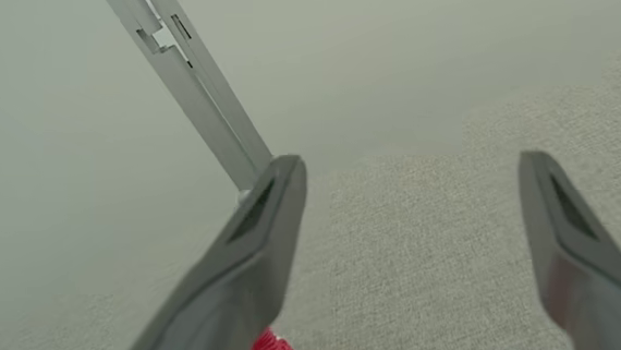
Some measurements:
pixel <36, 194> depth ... 83.8 centimetres.
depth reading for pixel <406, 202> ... 34.9 centimetres.
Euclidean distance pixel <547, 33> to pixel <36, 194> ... 75.7 centimetres.
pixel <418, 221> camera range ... 32.3 centimetres.
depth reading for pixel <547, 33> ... 67.1 centimetres.
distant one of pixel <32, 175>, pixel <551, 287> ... Pixel <32, 175>.
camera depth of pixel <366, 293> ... 29.5 centimetres.
